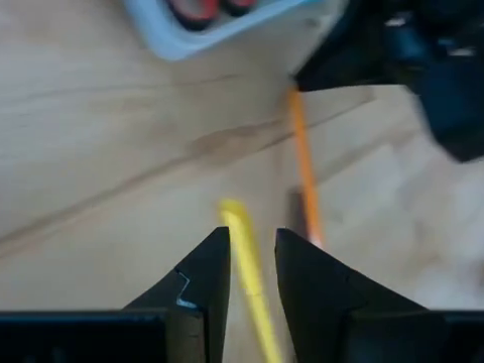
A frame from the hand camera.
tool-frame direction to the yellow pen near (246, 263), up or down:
down
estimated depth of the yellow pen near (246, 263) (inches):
8.3
